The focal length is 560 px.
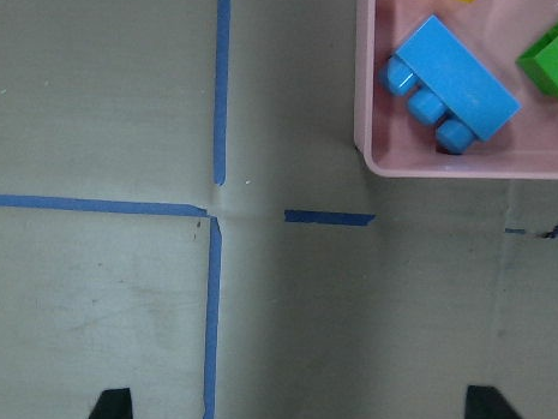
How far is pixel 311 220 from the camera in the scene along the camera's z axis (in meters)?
0.460

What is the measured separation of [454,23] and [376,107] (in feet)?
0.287

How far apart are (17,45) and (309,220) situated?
27.2cm

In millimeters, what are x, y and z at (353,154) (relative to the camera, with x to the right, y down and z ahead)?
(60, -45, 453)

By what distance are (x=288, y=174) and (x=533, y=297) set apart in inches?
9.06

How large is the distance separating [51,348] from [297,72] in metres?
0.312

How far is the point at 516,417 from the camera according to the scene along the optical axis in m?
0.130

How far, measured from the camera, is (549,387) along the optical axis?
0.490 metres

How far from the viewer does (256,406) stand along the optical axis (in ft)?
1.600

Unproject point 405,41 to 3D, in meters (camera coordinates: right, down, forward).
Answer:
(0.092, -0.123, 0.409)

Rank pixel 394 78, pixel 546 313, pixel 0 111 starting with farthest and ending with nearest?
pixel 546 313, pixel 0 111, pixel 394 78

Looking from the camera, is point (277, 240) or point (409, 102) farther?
point (277, 240)

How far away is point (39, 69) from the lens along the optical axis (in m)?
0.435

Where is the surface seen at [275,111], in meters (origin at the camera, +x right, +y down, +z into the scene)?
(-0.003, -0.079, 0.445)

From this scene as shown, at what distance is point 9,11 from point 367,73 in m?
0.286

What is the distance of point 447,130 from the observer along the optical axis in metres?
0.424

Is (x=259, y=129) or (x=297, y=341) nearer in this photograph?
(x=259, y=129)

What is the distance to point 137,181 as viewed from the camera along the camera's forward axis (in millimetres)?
452

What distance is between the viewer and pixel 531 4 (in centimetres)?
43.4

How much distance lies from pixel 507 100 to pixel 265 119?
18.1 centimetres

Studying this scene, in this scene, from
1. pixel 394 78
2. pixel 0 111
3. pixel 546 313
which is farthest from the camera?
pixel 546 313

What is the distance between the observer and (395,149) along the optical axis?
44.9cm
